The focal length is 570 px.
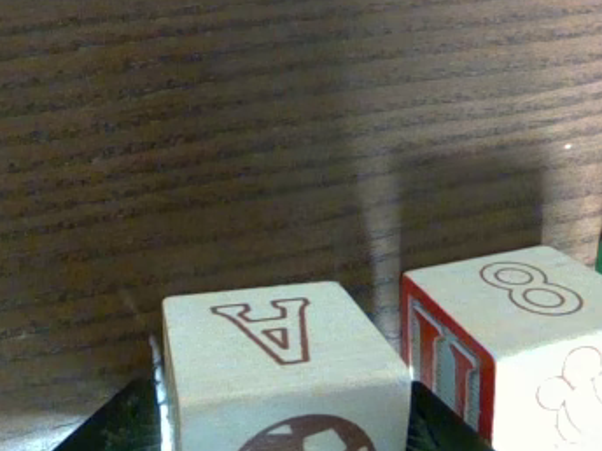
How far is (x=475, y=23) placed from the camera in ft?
0.31

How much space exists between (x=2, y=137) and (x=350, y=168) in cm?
5.3

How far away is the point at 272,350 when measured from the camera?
79mm

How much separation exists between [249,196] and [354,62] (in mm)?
27

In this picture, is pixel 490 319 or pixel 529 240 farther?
pixel 529 240

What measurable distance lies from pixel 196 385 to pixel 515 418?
0.04m

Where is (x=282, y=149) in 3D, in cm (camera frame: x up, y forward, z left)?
(1.2, 9.1, 0.3)

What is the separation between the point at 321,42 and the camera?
8.7 centimetres

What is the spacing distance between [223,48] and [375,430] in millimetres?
58

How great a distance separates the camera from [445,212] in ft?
0.34

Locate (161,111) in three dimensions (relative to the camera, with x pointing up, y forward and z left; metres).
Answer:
(0.017, 0.083, 0.021)

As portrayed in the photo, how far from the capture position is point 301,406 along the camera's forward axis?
7.2cm

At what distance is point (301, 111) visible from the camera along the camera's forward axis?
0.09m

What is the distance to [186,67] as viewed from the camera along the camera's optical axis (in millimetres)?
82

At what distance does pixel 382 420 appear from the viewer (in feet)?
0.25

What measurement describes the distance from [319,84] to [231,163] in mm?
19

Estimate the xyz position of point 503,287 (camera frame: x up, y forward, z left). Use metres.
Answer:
(-0.010, 0.095, -0.033)

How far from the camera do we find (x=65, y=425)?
0.313 ft

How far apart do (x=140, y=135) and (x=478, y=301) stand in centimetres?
5.9

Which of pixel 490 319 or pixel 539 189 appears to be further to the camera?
pixel 539 189

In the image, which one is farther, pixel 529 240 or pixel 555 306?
pixel 529 240
